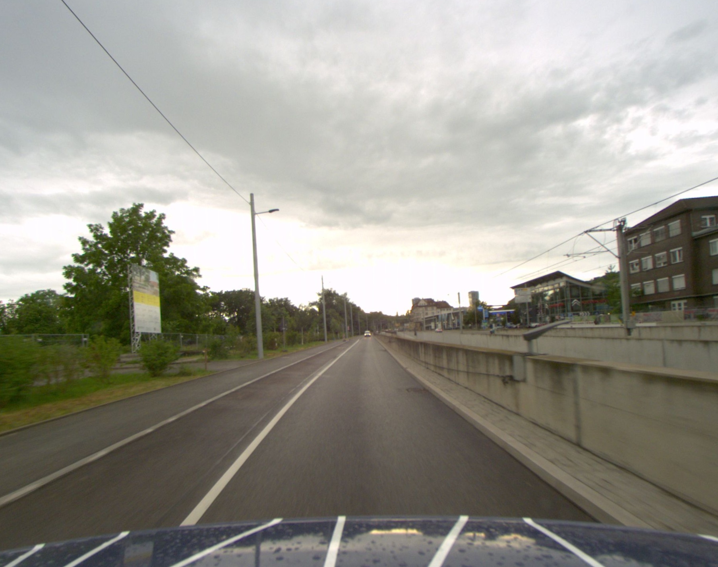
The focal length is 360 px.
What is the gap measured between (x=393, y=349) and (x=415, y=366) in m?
13.6

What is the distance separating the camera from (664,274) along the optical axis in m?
56.7

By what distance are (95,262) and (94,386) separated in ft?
100

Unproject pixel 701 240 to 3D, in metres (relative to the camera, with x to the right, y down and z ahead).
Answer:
(45.72, -5.29, 52.14)

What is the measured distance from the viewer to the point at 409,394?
360 inches

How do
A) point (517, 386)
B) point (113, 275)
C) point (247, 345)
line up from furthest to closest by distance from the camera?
point (113, 275), point (247, 345), point (517, 386)

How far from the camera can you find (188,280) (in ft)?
118

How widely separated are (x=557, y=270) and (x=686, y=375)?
75.6m

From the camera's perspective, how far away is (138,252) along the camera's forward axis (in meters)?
37.4

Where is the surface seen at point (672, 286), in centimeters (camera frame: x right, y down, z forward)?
(4523, 84, 5521)

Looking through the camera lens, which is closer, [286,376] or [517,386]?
[517,386]

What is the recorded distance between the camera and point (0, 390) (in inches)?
294

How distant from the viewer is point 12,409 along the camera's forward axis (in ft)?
25.9

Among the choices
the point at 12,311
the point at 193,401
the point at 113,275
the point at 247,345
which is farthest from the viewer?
the point at 12,311

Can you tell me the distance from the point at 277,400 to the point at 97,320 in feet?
115

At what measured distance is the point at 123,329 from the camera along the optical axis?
3787cm

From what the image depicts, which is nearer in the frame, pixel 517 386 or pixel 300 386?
pixel 517 386

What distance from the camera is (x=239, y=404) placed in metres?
8.23

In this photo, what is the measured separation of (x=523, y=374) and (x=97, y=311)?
1673 inches

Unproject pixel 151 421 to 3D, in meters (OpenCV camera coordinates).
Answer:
(-4.02, 2.67, 6.50)

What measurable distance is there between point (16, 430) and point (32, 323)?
268 feet

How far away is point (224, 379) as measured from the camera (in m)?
12.8

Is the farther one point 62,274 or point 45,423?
point 62,274
